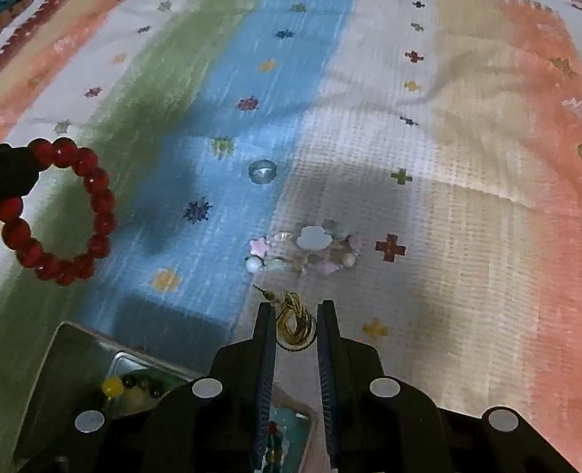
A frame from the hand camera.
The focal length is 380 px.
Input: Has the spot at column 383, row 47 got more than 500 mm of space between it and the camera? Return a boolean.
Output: False
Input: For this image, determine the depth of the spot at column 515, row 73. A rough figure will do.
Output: 33 cm.
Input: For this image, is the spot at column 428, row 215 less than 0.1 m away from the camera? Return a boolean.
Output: False
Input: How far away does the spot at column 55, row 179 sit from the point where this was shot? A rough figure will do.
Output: 30 cm.
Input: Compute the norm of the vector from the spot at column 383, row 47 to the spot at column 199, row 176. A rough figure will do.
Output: 23 cm.
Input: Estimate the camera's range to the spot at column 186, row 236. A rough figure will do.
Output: 27 cm.
